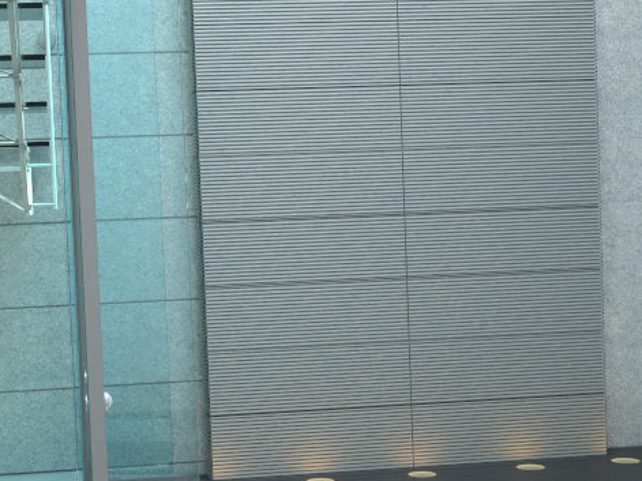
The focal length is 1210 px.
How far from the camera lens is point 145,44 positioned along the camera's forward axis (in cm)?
398

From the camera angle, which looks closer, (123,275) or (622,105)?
(123,275)

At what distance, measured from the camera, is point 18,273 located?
571 cm

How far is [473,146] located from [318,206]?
2.70 ft

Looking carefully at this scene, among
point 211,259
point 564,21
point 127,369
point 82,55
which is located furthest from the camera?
point 564,21

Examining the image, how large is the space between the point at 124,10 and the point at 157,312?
3.29 ft

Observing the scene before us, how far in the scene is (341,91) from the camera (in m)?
5.89

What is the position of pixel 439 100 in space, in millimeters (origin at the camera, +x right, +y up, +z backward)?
(568, 679, -5997)

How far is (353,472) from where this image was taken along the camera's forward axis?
19.3 ft

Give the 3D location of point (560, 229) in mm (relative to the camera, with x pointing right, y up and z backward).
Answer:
(1171, 50, -6119)

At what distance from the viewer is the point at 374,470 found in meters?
5.90

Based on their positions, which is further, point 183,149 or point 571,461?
point 571,461

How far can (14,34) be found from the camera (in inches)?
157

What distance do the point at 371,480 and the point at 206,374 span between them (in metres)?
0.93

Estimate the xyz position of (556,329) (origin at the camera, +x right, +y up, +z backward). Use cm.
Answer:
(116, -44, -613)

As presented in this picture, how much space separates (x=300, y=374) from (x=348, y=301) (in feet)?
1.38

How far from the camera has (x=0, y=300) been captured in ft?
18.7

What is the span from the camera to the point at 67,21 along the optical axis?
109 inches

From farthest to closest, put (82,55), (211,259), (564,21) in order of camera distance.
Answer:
1. (564,21)
2. (211,259)
3. (82,55)

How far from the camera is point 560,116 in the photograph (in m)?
6.12

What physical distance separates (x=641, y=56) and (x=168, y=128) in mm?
3278

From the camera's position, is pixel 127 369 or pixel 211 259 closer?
pixel 127 369

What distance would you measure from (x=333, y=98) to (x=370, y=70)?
0.23 m
